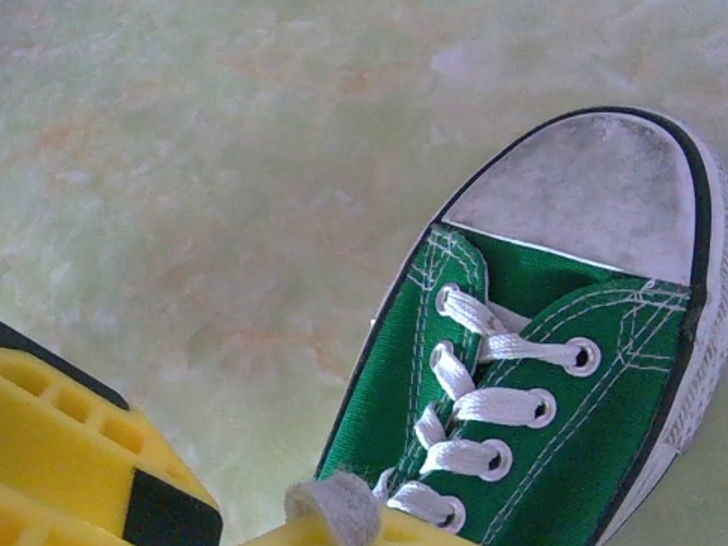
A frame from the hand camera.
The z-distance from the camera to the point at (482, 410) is fourteen centimetres.
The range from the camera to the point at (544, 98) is twenty-two centimetres.
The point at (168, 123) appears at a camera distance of thirty-one centimetres.
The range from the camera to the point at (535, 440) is fourteen centimetres.
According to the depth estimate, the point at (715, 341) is fourteen centimetres from the camera.
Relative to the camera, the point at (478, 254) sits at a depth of sixteen centimetres.
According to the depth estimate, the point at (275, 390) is twenty-two centimetres from the camera.
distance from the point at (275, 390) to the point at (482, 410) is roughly ten centimetres
